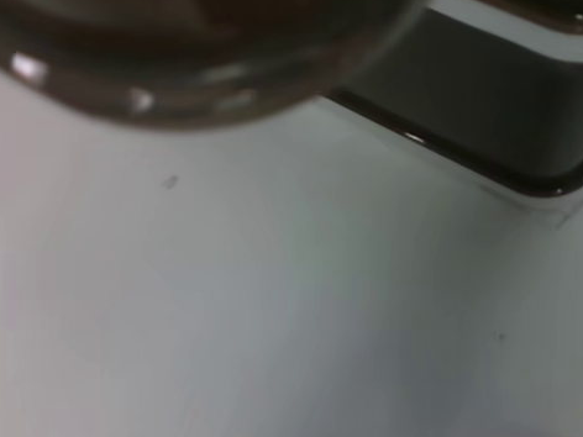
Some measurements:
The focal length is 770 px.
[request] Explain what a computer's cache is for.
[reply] It keeps recently or often used data close at hand so that it can be reached faster.
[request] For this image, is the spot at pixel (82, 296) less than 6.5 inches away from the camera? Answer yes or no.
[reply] No
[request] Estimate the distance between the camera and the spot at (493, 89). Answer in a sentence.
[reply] I'd estimate 7.3 inches.
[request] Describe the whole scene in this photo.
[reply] A pale, slightly marked surface fills most of the view. A blurry, glossy dark brown shape hangs across the top left, and a grey object with a shiny dark rim and a rounded corner sits at the upper right.
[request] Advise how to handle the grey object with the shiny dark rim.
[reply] Grip it gently by the rim
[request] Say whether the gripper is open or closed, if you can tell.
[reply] Can't tell from this view
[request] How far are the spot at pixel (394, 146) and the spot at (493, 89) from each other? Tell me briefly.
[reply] Somewhere around 2.9 inches.
